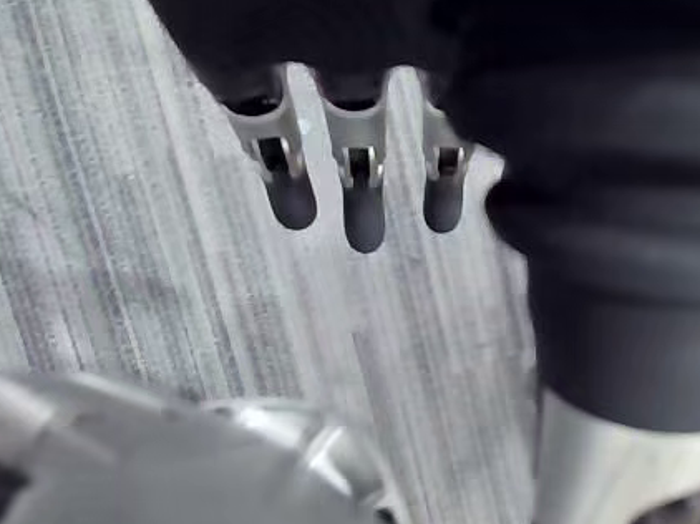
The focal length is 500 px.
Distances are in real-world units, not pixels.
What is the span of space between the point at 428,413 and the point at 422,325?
109mm

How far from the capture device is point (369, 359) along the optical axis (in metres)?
0.584

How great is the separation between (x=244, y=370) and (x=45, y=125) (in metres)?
0.306

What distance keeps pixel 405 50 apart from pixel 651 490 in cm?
7.1

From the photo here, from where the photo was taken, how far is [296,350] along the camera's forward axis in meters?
0.569

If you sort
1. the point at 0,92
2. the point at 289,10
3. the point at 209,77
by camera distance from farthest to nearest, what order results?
the point at 0,92
the point at 209,77
the point at 289,10

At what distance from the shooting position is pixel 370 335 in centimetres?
58.7

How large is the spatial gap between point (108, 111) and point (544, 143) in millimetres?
580

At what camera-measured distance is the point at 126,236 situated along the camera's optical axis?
54.8 centimetres

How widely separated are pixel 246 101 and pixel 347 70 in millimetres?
46

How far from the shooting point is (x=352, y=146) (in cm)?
15.7

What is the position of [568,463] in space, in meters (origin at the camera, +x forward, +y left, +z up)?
(0.064, -0.030, -0.028)

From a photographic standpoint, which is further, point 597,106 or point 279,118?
point 279,118

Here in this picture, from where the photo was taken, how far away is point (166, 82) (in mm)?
567

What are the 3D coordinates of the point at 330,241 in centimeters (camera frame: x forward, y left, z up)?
(58.9, 2.0, 2.3)

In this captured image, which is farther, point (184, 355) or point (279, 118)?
point (184, 355)

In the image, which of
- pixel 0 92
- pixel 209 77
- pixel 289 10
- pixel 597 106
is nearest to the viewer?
pixel 597 106

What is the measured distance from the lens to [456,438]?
597 millimetres

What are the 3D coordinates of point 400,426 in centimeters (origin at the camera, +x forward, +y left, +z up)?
(58.3, -6.1, -19.8)

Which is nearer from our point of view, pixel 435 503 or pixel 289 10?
pixel 289 10

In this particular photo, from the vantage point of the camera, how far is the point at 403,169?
613 mm

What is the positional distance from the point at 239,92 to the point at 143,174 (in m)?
0.477

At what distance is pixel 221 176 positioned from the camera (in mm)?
571
